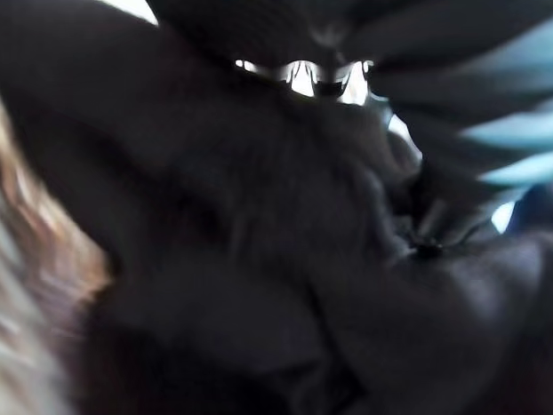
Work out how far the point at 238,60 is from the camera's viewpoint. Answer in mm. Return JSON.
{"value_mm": 88}
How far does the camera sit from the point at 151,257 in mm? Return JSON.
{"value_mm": 79}
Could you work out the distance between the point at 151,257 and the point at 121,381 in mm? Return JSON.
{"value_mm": 32}
